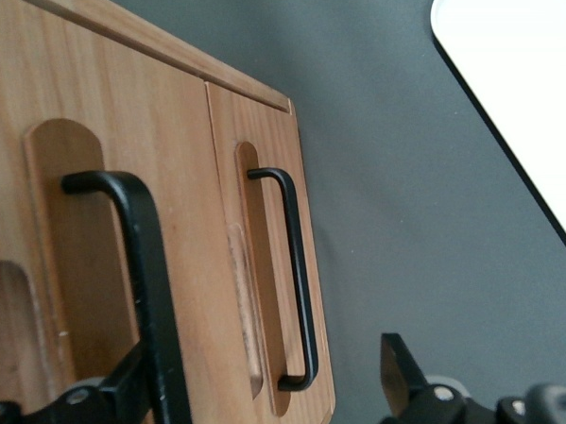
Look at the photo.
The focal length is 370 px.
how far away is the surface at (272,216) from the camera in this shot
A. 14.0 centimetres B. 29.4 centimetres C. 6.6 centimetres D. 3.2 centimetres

B

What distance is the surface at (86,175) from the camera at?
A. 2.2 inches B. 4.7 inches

B

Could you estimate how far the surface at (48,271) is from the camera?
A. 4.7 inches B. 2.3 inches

A

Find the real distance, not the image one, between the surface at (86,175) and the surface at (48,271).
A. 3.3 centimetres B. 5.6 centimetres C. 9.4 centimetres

A

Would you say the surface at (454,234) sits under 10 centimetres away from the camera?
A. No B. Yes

A

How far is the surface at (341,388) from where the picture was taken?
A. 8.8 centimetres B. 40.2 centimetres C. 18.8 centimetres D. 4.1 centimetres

B

